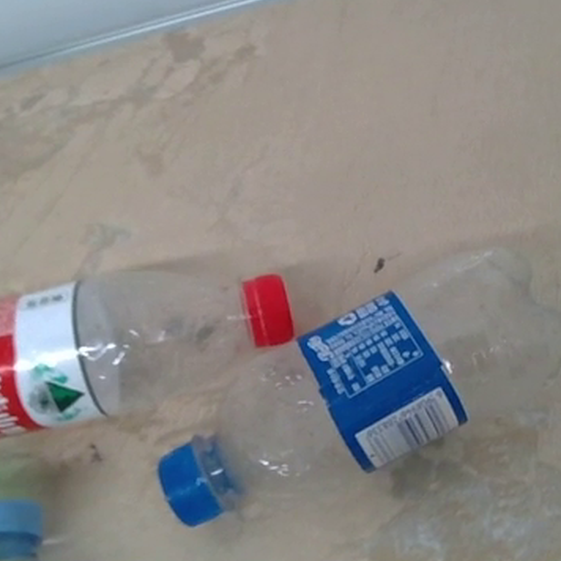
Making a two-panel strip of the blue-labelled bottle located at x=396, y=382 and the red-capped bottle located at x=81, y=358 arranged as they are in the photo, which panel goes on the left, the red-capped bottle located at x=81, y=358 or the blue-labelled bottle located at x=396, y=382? the red-capped bottle
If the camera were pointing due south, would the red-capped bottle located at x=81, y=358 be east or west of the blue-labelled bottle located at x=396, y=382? east
